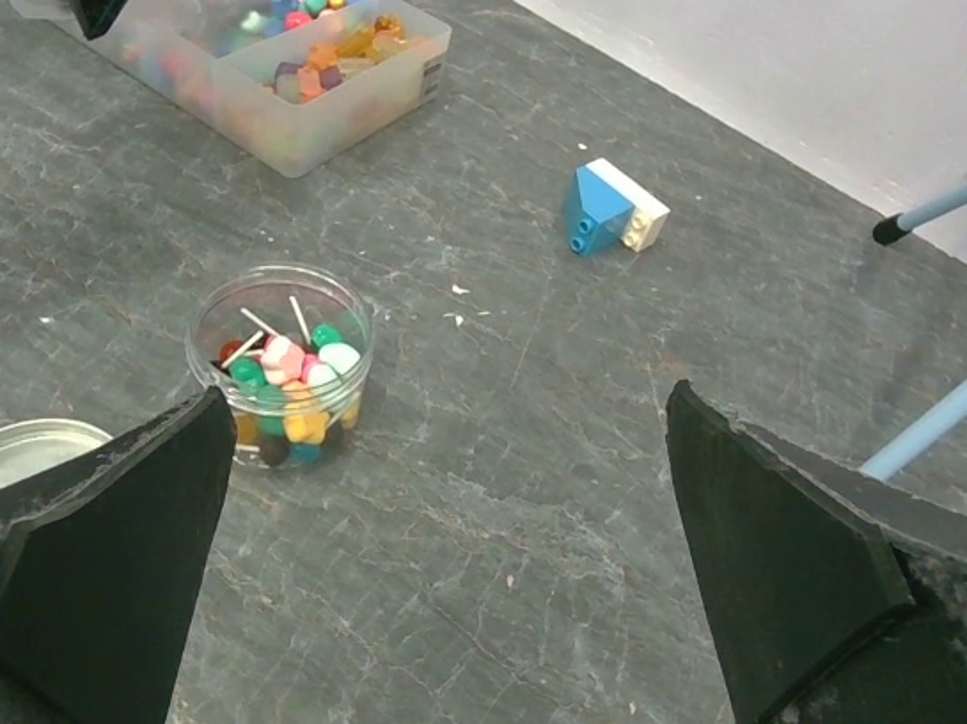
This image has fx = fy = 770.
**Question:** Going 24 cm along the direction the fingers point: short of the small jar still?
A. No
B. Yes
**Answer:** A.

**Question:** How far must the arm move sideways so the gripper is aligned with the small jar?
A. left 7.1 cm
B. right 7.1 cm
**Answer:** A.

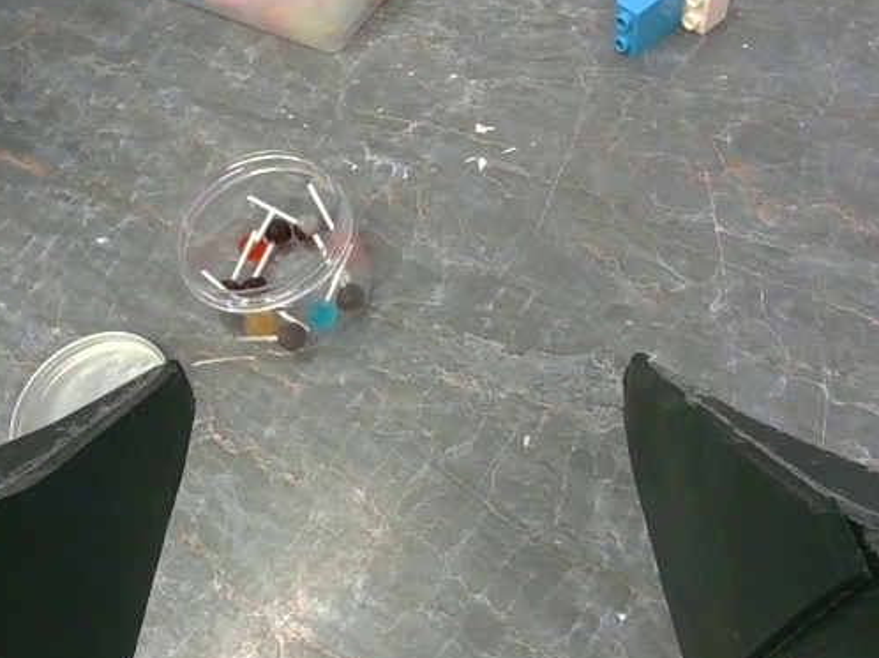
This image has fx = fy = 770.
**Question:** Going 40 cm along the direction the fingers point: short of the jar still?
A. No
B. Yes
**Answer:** A.

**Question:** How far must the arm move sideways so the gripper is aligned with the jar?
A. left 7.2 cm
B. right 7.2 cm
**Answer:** A.

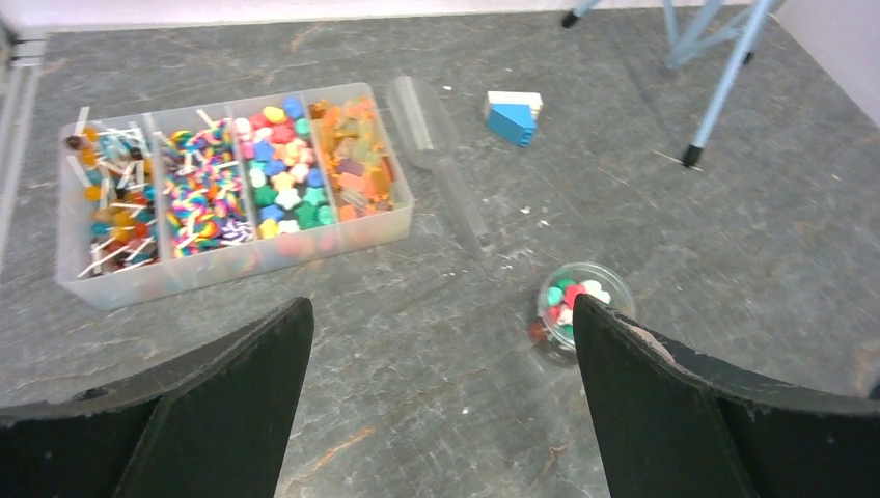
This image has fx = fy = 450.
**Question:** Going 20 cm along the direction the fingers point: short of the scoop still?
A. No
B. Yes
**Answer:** B.

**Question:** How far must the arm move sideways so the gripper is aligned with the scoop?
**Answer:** left 1.6 cm

